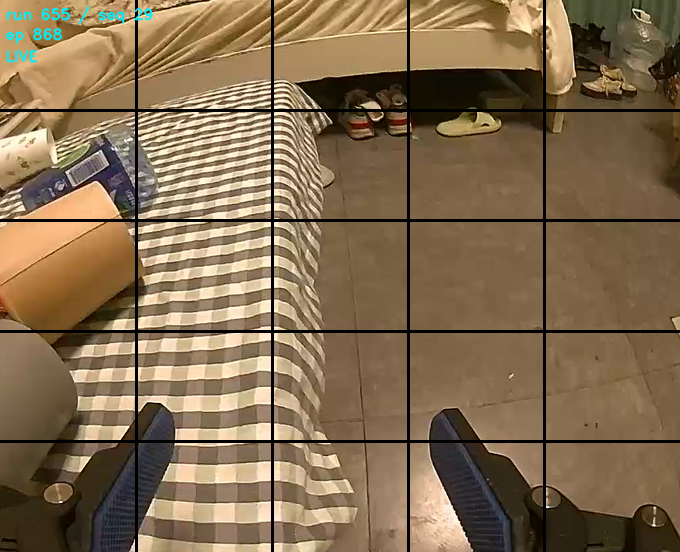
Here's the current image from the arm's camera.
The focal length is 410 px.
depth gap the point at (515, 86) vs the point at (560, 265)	24.3 inches
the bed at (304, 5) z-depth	40.0 inches
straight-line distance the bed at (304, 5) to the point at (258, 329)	45.1 inches
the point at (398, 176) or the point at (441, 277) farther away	the point at (398, 176)
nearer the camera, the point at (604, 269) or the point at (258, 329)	the point at (258, 329)
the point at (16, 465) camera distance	4.9 inches
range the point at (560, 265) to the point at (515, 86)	39.7 inches
